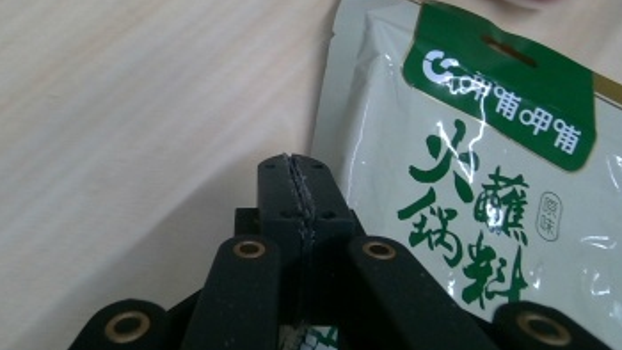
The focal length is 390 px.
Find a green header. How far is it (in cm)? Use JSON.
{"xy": [477, 66], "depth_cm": 14.2}
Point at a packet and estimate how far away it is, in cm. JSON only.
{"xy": [473, 144], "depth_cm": 13.8}
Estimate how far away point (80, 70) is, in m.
0.127
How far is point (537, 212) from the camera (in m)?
0.134
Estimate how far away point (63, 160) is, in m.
0.119
